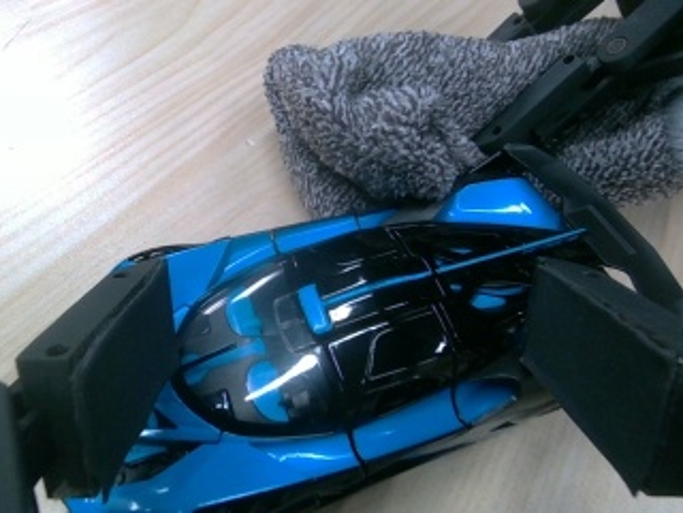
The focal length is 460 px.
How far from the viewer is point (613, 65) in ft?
0.429

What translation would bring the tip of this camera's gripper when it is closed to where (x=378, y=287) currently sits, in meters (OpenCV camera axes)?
(0.008, -0.001, -0.008)

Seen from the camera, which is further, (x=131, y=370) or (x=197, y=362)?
(x=197, y=362)

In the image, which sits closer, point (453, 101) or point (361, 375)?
point (361, 375)

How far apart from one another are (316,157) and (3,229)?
10.4 centimetres

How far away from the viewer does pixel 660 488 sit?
0.066 meters

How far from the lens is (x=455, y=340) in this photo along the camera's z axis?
10.5 cm

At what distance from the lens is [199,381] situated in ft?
0.327

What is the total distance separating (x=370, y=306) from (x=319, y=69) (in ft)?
0.229

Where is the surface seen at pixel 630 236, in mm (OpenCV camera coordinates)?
(74, -5, 125)

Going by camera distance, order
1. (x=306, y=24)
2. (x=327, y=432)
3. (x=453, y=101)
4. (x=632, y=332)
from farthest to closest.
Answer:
(x=306, y=24) → (x=453, y=101) → (x=327, y=432) → (x=632, y=332)

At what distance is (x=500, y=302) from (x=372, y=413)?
0.041 meters

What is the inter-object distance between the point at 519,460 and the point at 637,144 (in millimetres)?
95

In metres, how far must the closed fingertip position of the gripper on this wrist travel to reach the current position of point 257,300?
0.022

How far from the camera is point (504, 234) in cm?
12.7

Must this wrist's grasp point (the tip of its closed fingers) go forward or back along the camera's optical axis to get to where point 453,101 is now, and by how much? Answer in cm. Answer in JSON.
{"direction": "forward", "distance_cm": 2.6}

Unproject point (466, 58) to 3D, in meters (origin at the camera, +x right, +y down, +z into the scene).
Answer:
(0.036, -0.058, 0.139)

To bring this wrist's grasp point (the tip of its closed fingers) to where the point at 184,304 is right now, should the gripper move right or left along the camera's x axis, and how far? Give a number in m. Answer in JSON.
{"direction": "left", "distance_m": 0.039}

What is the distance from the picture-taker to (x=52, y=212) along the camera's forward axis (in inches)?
5.81

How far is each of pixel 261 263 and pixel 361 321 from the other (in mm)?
31

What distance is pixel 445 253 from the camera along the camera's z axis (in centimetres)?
11.6

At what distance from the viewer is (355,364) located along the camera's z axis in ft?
0.325

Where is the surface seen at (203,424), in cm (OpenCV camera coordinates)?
(-2.9, 3.5, 9.5)

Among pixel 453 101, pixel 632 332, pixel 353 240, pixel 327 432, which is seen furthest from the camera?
pixel 453 101

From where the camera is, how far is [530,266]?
119 mm

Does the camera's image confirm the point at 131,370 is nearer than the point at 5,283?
Yes

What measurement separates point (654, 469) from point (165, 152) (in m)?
0.165
